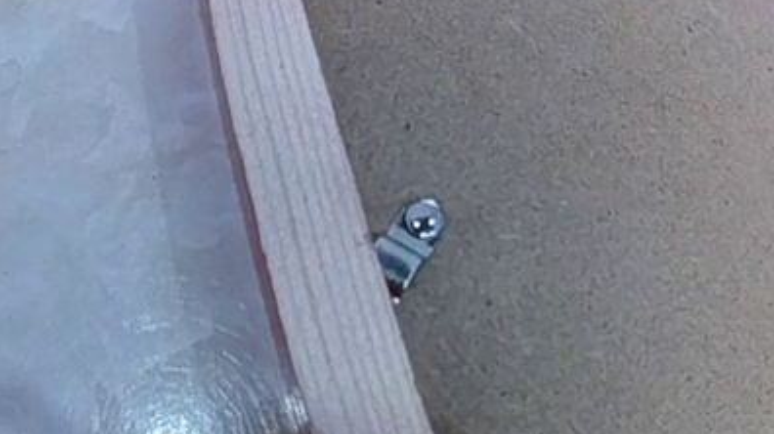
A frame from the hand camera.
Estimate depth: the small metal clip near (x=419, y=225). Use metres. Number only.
0.115
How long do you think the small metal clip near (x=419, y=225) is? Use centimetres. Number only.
1.6
